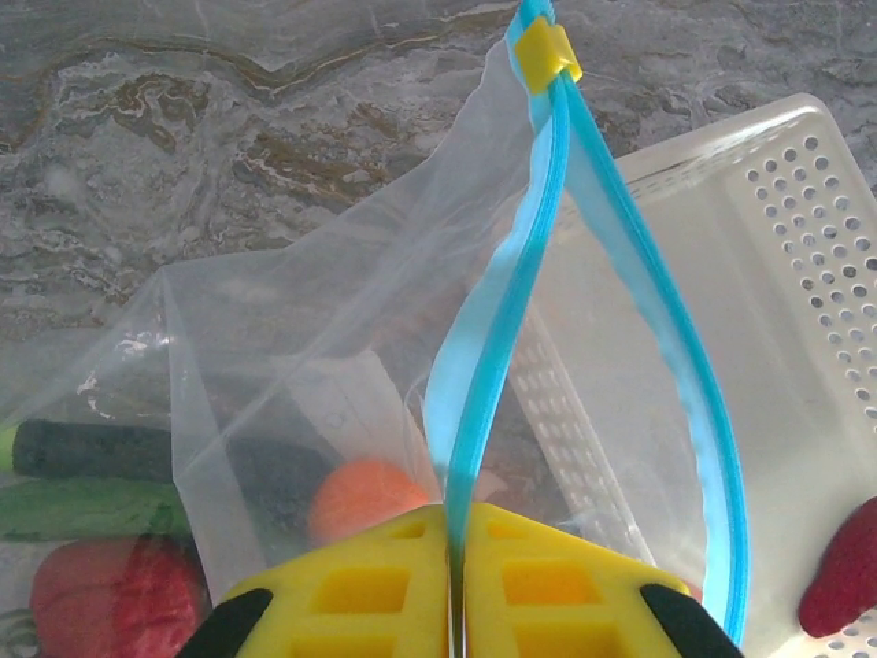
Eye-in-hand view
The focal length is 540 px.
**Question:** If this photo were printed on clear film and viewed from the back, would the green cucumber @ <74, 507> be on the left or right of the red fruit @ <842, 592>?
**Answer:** right

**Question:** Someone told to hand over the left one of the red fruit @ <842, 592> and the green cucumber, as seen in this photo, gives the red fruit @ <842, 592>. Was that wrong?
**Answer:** yes

